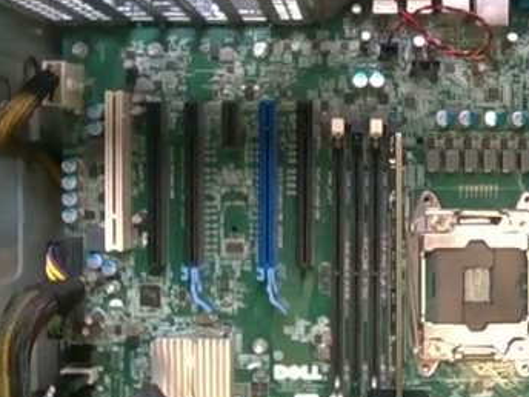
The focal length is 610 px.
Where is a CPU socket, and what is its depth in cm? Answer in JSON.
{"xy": [475, 265], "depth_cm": 34.0}
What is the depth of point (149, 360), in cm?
34.3
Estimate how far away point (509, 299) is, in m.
0.341
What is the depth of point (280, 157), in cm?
34.1
